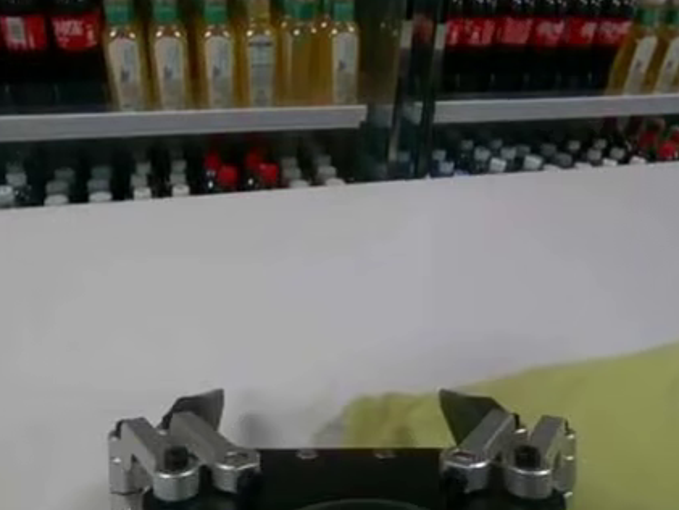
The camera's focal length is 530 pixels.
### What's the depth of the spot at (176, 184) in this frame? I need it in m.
0.97 m.

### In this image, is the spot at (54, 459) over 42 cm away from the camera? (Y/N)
N.

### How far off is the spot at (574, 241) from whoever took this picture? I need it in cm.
40 cm.

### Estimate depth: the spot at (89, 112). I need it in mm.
814 mm.

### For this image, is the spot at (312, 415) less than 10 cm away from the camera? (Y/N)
N.

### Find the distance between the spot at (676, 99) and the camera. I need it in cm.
114 cm.

